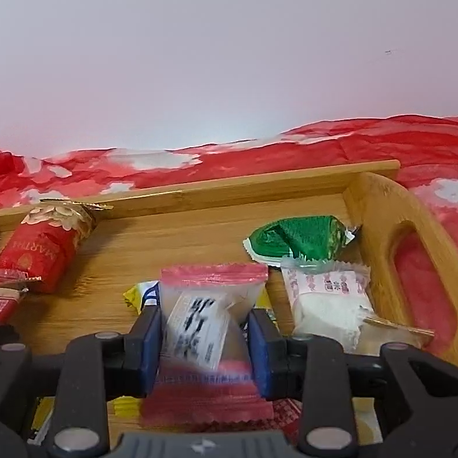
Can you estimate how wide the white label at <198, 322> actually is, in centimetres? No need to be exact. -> Maybe 2 centimetres.
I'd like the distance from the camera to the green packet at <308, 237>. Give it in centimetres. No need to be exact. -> The depth is 22 centimetres.
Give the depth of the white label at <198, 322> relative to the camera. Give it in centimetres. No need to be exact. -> Its depth is about 14 centimetres.
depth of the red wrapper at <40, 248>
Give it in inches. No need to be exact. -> About 10 inches.
